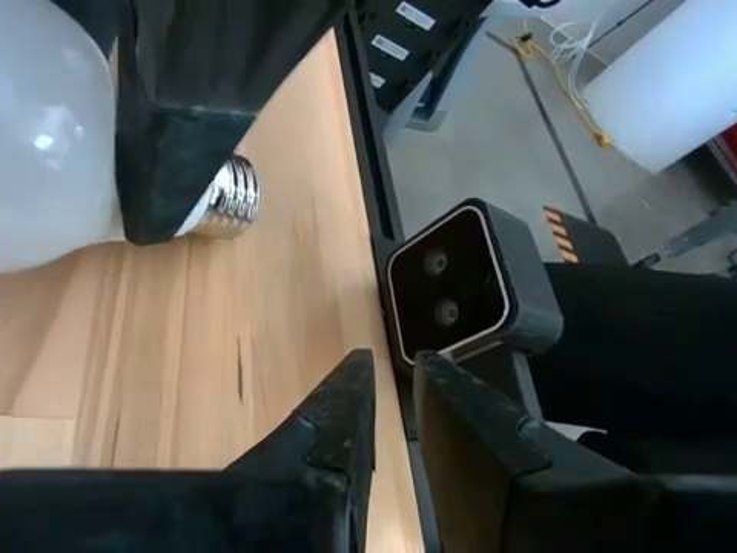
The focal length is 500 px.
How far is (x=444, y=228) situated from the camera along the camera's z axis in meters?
0.15

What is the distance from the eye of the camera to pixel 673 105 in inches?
100.14

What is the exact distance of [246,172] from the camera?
0.14 m

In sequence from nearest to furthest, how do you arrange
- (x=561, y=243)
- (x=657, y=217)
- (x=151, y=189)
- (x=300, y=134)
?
(x=151, y=189)
(x=300, y=134)
(x=561, y=243)
(x=657, y=217)

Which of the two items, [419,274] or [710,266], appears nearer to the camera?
[419,274]

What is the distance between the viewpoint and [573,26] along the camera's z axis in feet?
10.04

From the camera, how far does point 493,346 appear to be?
5.27 inches

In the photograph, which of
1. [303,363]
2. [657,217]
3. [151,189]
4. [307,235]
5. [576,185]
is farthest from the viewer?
[657,217]

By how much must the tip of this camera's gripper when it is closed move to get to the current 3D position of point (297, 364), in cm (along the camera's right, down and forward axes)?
(-2.4, 0.6, 3.4)

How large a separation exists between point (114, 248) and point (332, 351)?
0.07 m

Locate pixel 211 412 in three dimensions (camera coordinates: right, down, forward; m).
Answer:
(-0.039, 0.034, 0.120)

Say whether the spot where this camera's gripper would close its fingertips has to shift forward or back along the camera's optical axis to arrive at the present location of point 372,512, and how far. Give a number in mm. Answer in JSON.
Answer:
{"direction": "forward", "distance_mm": 23}

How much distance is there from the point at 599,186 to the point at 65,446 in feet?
8.08

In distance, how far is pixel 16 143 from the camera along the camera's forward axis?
3.09 inches

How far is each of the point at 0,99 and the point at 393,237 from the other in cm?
14.4

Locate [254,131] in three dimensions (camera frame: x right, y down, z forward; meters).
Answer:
(-0.043, -0.055, 0.185)

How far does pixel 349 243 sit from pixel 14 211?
0.12 meters

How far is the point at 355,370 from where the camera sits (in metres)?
0.09

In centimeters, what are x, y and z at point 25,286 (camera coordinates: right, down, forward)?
(-7.9, 0.2, 10.9)

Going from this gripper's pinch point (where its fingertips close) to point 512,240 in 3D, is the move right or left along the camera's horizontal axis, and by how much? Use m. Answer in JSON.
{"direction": "right", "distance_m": 0.038}

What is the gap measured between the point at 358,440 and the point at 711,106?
3053mm

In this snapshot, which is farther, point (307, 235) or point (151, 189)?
point (307, 235)

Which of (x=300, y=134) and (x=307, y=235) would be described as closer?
(x=307, y=235)

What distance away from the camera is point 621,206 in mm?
2297

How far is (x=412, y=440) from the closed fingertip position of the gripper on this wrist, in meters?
0.05

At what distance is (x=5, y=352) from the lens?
10.0 centimetres

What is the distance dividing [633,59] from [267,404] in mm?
3093
